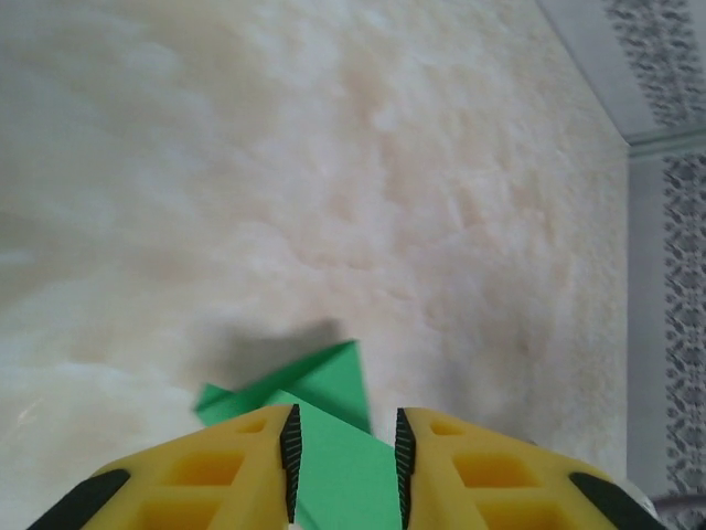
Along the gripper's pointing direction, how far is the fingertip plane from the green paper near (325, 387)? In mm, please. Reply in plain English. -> The green paper near (325, 387) lies ahead of the gripper tips, along the gripper axis, by 83mm.
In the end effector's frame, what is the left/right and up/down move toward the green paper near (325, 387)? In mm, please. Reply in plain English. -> In the gripper's own frame, pointing the fingers straight at the green paper near (325, 387) calls for a shift of 10mm left and 62mm down.
